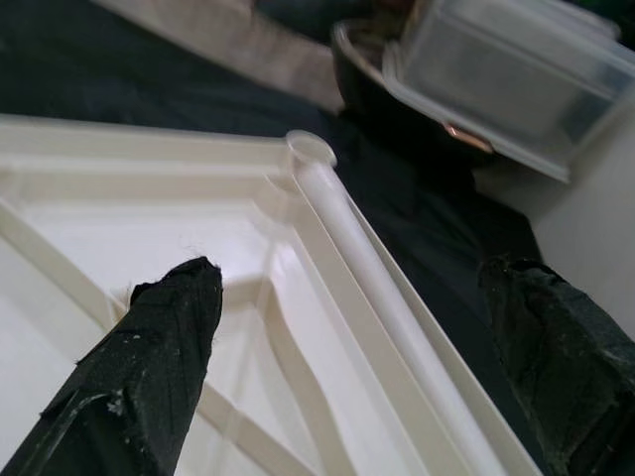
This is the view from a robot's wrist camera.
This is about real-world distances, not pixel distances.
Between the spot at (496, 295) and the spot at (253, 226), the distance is 0.236 metres.
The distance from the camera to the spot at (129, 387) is 0.060 metres.
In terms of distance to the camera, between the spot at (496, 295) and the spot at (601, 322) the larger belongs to the spot at (496, 295).
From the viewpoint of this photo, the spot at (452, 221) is 0.514 metres away.
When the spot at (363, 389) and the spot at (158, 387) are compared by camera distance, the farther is the spot at (363, 389).
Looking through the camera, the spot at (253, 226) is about 0.312 metres away.
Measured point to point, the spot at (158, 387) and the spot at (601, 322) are 0.078 metres apart.
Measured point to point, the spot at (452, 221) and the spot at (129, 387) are 0.496 metres apart.
